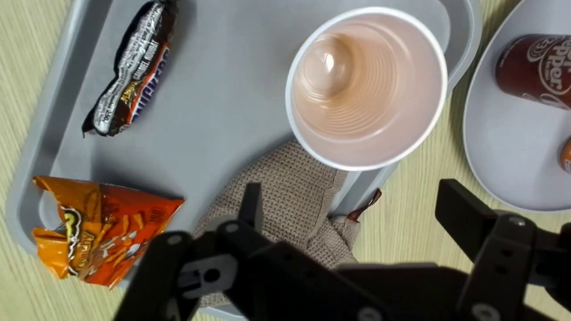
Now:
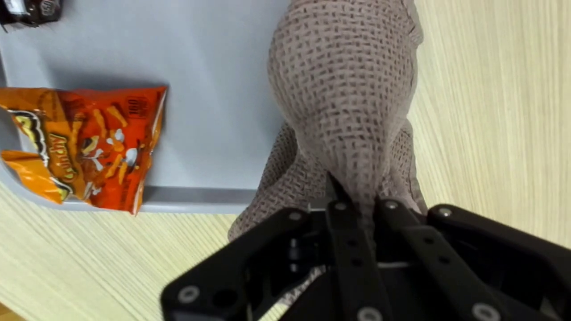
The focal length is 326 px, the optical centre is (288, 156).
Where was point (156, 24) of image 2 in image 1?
[198, 156]
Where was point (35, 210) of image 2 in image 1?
[20, 251]
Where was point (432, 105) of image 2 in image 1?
hidden
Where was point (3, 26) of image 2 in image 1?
[84, 133]
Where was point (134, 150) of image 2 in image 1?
[138, 245]
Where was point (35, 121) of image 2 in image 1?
[77, 219]
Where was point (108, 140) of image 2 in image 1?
[123, 237]
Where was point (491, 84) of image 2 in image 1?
hidden
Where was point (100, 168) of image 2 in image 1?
[105, 256]
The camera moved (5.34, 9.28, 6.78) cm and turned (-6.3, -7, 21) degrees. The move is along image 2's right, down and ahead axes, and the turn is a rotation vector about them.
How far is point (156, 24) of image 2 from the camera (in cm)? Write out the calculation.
Same point in image 1: (198, 156)
Lens distortion: small
Corrected for the turn = (198, 156) rotated by (6.3, 7, -21) degrees = (238, 146)
Shift in y = 146 - 24 = 122 px
Pixels from centre = 146 - 156 = -10 px
Depth = (focal length * move down - pixels from centre * move ahead) / shift = (326 * 9.28 - (-10) * 6.78) / 122 = (3025.28 - (-67.8)) / 122 = 3093.08 / 122 = 25.4 cm
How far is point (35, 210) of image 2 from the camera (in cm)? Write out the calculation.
Same point in image 1: (20, 251)
Lens distortion: small
Corrected for the turn = (20, 251) rotated by (6.3, 7, -21) degrees = (127, 280)
Shift in x = 127 - 35 = 92 px
Pixels from centre = 127 - 288 = -161 px
Depth = (focal length * move right - pixels from centre * move ahead) / shift = (326 * 5.34 - (-161) * 6.78) / 92 = (1740.84 - (-1091.58)) / 92 = 2832.42 / 92 = 30.8 cm
